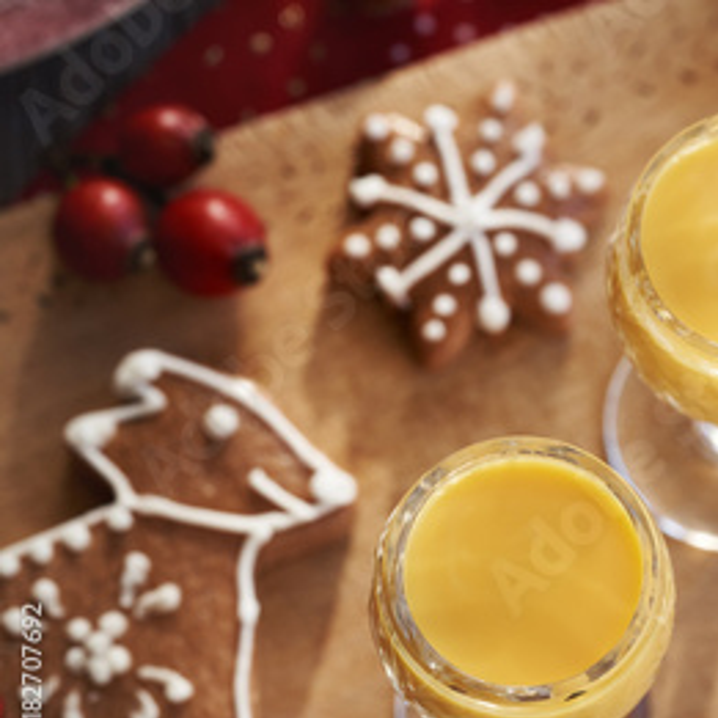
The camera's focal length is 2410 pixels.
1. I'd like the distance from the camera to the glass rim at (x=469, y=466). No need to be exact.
Roughly 42 centimetres.
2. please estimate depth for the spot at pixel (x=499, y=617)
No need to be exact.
Roughly 42 centimetres from the viewpoint.
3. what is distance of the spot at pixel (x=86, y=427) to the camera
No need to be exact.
The spot at pixel (x=86, y=427) sits about 46 centimetres away.
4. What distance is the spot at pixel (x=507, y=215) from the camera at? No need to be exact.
Depth: 48 centimetres.
